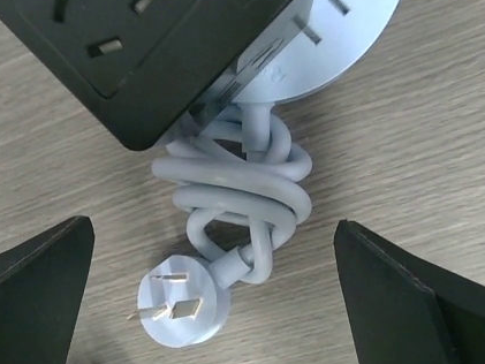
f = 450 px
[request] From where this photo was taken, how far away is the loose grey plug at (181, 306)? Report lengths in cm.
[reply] 17.4cm.
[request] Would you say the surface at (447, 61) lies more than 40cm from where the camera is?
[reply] No.
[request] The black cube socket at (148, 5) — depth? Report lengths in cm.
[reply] 9.3cm.
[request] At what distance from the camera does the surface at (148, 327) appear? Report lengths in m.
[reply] 0.179m.
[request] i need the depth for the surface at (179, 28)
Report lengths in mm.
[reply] 94mm.
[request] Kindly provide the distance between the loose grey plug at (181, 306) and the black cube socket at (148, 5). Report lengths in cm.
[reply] 11.8cm.
